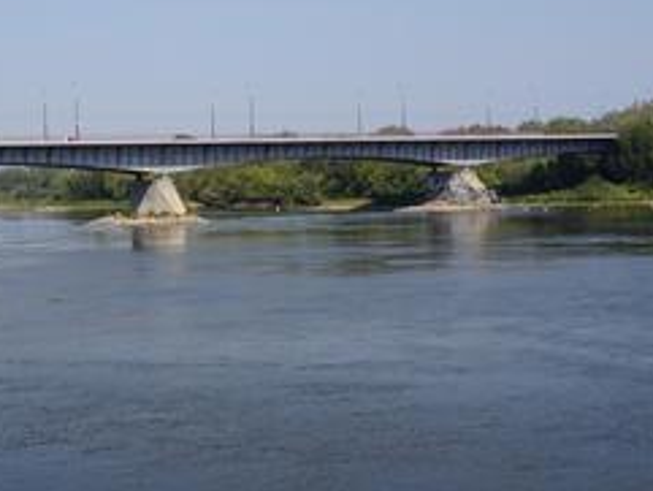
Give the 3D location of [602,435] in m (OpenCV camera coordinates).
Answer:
(4.75, 3.31, 25.14)

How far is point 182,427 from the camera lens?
25.9 metres

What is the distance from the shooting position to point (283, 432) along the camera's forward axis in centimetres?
2548

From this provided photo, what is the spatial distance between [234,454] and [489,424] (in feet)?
17.0

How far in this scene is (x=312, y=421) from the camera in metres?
26.5

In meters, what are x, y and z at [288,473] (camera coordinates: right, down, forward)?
(-0.61, 3.58, 22.01)

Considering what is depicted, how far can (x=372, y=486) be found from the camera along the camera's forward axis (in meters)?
21.1

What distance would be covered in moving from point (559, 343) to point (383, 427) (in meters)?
12.7

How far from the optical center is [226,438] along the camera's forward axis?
81.7ft

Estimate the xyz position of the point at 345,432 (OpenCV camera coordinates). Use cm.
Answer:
(31, 338, 2541)

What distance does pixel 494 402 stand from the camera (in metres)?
28.5

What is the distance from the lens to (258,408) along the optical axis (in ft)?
91.9

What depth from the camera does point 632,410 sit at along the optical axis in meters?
27.5

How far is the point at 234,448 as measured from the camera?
23.9 metres

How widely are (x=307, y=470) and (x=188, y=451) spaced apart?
252cm
